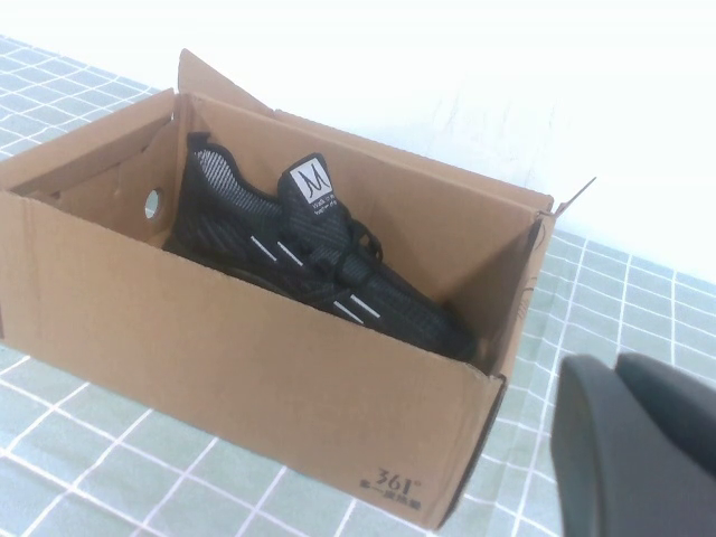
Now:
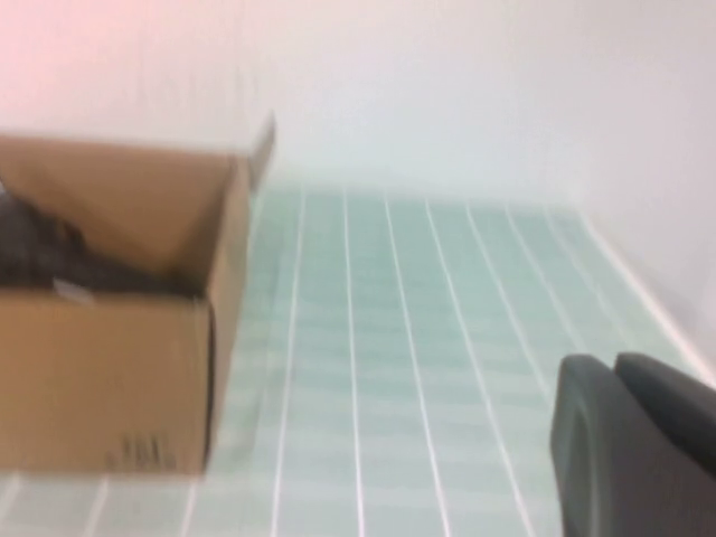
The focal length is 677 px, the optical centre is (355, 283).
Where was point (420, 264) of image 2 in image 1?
[701, 365]
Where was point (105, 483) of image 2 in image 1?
[354, 501]
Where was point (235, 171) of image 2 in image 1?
[539, 230]
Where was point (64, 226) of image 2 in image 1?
[368, 239]
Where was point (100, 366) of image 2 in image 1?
[387, 405]
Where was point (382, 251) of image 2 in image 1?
[660, 336]
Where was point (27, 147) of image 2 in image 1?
[358, 160]
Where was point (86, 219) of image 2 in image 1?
[387, 236]
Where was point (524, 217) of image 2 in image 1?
out of view
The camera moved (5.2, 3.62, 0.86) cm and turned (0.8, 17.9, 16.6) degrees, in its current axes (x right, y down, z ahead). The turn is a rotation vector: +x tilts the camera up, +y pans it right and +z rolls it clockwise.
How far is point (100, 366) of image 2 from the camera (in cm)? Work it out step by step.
Match in image 1: (387, 405)
Lens distortion: small
Without the rotation = (387, 405) rotated by (-0.8, -17.9, -16.6) degrees = (211, 435)
Disparity in x = 211 - 100 = 111 px
Pixels from centre = 211 - 355 = -144 px
Depth = (focal length · move right - pixels from centre · move ahead) / disparity = (677 · 5.2 - (-144) · 0.86) / 111 = (3520.4 - (-123.84)) / 111 = 3644.24 / 111 = 32.8 cm
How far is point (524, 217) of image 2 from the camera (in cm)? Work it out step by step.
Match in image 1: out of view, so can't triangulate
Depth ≈ 75.6 cm
